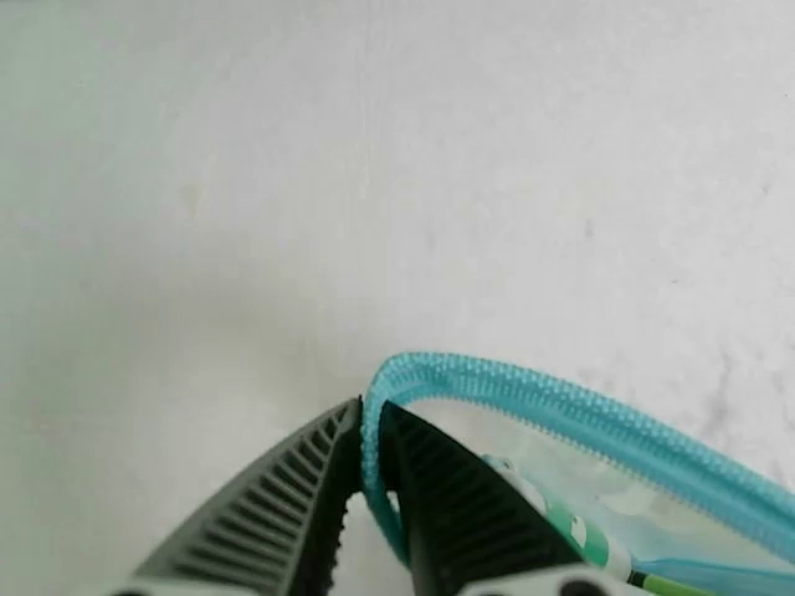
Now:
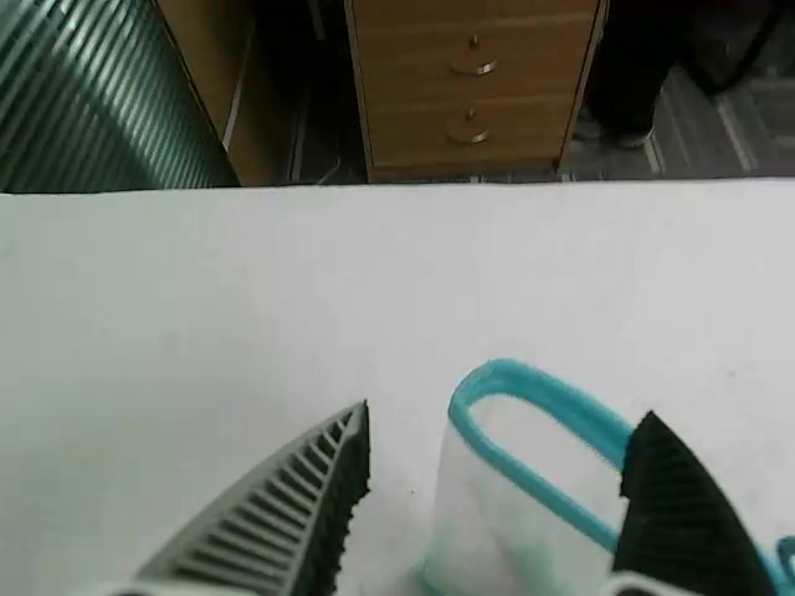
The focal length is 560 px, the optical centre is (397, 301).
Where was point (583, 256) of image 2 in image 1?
[767, 32]
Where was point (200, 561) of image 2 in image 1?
on the gripper
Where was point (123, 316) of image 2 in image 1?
[91, 107]
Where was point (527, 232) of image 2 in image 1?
out of view
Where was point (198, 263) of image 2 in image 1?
[185, 27]
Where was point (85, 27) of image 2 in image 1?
out of view
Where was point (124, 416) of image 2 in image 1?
[112, 251]
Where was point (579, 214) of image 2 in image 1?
out of view
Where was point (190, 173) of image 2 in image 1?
out of view
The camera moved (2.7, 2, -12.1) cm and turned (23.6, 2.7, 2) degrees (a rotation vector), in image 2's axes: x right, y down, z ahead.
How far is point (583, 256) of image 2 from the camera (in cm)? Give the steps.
Match in image 1: (767, 32)
Lens distortion: small
Corrected for the turn = (767, 32) rotated by (-23.6, -2.7, -2) degrees = (691, 274)
Disparity in x = 691 − 583 = 108 px
Pixels from centre = 691 − 397 = 294 px
Depth = (focal length × move right − pixels from centre × move ahead) ÷ disparity = (560 × 2.7 − 294 × (-12.1)) ÷ 108 = (1512 − (-3557.4)) ÷ 108 = 5069.4 ÷ 108 = 46.9 cm
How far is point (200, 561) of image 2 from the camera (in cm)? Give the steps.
Match in image 1: it moves with the camera, so can't triangulate
Depth ≈ 8.2 cm
